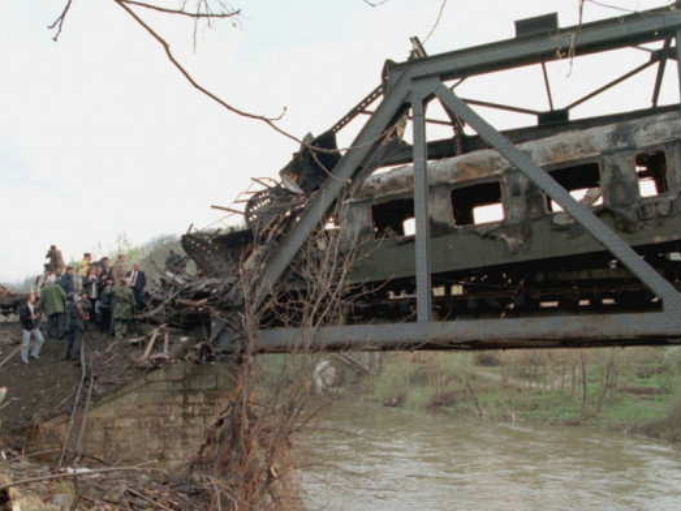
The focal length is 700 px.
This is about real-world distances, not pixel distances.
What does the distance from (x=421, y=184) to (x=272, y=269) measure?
2708 millimetres

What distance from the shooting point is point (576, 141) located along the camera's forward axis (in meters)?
11.2

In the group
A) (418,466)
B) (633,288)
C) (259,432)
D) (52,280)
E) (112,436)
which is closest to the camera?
(259,432)

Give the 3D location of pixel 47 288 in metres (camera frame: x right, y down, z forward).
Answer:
(-6.26, 0.71, 14.63)

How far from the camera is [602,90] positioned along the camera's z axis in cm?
1110

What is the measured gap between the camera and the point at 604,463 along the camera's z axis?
67.4 ft

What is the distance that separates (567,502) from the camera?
1627 centimetres

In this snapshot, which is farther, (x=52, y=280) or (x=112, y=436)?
(x=52, y=280)

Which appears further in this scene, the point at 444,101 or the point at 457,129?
the point at 457,129

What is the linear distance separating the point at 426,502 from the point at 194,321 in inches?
266

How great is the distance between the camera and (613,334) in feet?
29.3

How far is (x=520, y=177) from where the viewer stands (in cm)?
1137

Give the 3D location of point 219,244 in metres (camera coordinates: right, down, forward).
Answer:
(-2.42, -0.22, 13.82)

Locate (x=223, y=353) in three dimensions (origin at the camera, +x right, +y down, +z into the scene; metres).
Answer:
(-2.16, 1.81, 12.77)

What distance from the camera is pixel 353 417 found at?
3078 cm

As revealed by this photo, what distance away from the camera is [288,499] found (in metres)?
8.56

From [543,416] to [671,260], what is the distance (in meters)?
19.2

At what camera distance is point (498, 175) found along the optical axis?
11.7m

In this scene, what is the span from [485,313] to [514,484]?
811 cm

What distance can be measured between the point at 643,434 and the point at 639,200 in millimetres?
17366

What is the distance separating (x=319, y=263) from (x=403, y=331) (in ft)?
7.92

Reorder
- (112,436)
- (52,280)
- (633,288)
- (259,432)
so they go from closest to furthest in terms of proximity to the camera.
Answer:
1. (259,432)
2. (633,288)
3. (112,436)
4. (52,280)

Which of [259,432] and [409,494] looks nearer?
[259,432]
